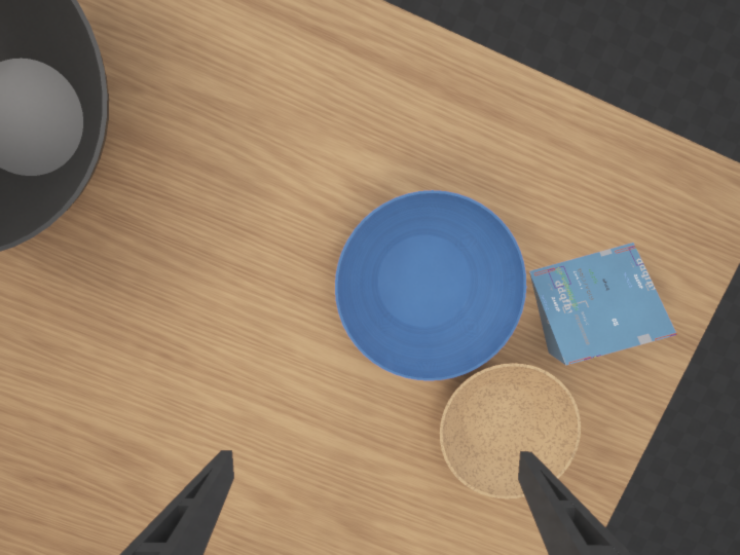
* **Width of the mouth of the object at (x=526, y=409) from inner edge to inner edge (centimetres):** 10.8cm
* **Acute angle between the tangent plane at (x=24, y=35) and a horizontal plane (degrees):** 49 deg
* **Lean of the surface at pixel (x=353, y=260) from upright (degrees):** 39 deg
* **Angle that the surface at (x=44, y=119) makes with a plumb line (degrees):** 90 deg
